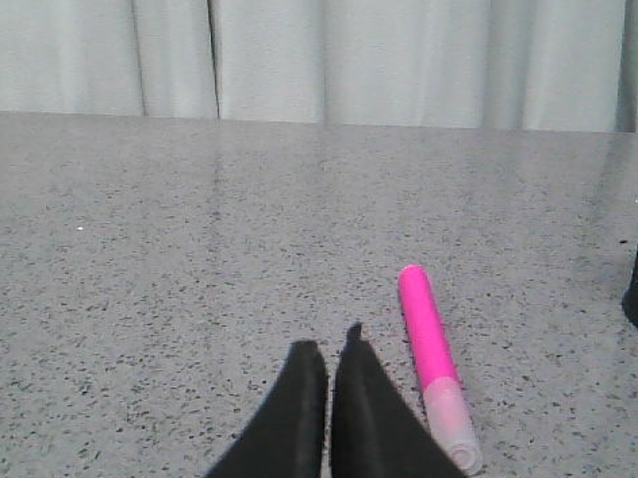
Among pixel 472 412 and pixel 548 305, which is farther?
pixel 548 305

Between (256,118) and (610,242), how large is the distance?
36.7 cm

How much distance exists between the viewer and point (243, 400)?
26.7cm

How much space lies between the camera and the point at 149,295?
1.113 ft

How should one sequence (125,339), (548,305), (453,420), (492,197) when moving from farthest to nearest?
(492,197) → (548,305) → (125,339) → (453,420)

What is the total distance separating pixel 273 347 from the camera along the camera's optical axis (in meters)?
0.299

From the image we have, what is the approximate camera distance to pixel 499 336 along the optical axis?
31.1 cm

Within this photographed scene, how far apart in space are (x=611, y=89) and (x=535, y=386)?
0.477 m

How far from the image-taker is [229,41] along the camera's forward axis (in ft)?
2.054

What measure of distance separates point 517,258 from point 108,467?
0.820 feet

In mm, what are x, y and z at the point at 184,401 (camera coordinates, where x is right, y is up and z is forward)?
(-52, -63, 265)

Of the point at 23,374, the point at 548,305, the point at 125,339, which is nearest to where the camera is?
the point at 23,374

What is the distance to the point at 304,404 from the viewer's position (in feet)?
0.298

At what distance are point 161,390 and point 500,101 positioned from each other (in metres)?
0.515

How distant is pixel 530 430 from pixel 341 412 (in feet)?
0.589

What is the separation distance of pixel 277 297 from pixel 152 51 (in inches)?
15.48

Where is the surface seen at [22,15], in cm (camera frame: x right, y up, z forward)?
(-28.1, 21.2, 63.2)

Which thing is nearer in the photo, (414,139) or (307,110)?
(414,139)

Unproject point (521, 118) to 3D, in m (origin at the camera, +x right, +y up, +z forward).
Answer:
(0.208, 0.124, 0.675)

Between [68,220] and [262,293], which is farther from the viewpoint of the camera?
[68,220]

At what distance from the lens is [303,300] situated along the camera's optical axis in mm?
338

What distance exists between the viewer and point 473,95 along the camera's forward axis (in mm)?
651

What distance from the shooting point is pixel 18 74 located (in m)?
0.654
